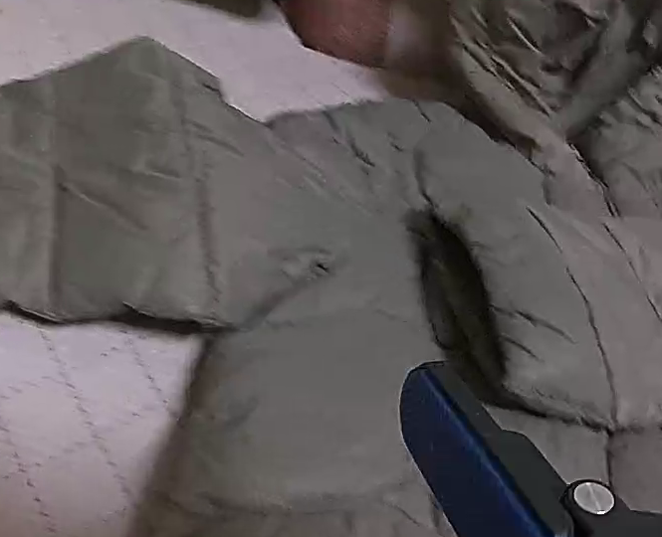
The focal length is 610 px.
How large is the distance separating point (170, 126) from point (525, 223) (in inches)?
7.23

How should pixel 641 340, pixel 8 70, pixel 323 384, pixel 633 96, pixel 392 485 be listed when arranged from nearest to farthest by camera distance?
pixel 392 485, pixel 323 384, pixel 641 340, pixel 8 70, pixel 633 96

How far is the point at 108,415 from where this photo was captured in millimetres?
244

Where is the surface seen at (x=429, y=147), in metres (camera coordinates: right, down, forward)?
(0.069, -0.078, 0.406)

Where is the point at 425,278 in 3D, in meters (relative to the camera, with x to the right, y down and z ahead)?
(0.049, 0.006, 0.314)

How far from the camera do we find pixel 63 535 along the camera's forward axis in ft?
0.660

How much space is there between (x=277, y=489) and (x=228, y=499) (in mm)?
18

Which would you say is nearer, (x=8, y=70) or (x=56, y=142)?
(x=56, y=142)

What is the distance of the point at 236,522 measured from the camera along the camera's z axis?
19.6cm

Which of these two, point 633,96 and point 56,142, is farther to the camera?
point 633,96

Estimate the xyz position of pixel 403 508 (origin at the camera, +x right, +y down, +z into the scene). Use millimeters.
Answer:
(32, 90, 219)

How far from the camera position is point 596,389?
26.6cm

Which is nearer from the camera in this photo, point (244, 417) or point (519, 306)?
point (244, 417)

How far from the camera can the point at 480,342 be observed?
26.9 cm

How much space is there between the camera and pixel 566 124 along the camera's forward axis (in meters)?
0.501

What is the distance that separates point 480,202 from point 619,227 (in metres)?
0.129

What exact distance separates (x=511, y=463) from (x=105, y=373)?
21.2 centimetres

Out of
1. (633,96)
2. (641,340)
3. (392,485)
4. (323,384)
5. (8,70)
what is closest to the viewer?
(392,485)

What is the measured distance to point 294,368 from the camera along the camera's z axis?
0.827 feet

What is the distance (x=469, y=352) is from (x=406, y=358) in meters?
0.030

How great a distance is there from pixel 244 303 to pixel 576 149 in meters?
0.349

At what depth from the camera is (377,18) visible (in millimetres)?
552

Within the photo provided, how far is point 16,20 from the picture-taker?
438 mm
